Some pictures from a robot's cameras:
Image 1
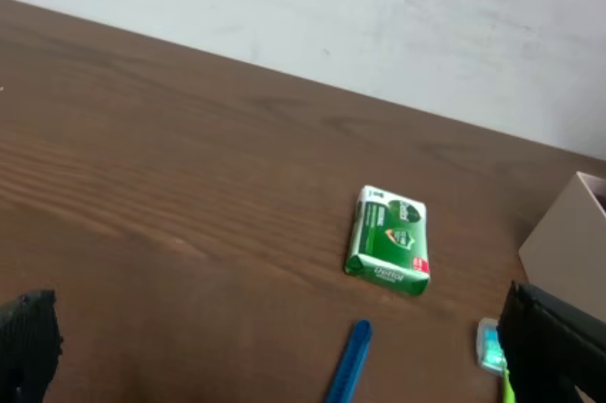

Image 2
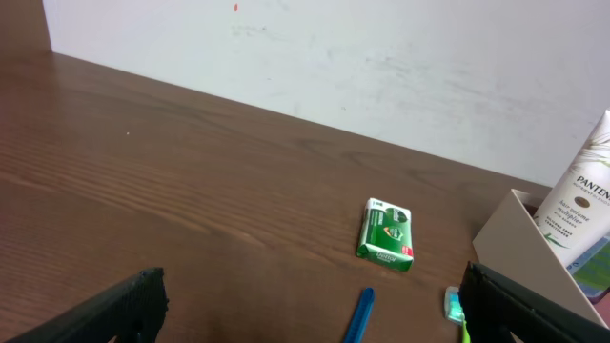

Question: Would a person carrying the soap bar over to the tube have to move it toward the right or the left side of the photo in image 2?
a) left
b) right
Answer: b

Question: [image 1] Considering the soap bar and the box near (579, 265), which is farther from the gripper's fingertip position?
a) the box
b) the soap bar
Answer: a

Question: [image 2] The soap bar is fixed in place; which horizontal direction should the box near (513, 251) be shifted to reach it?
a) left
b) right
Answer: a

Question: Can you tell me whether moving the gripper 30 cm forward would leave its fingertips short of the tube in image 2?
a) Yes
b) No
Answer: b

